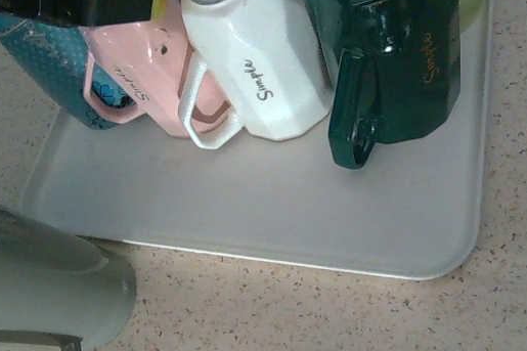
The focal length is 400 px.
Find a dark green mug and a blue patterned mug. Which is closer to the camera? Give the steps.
Dark green mug: pixel (394, 57), depth: about 20.8 cm
Blue patterned mug: pixel (41, 67), depth: about 30.6 cm
Comparison: 20.8 < 30.6
Answer: dark green mug
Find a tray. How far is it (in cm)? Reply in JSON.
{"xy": [276, 210], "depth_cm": 28.8}
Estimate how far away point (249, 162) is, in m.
0.310
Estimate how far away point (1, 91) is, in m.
0.451
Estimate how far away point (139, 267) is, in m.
0.311
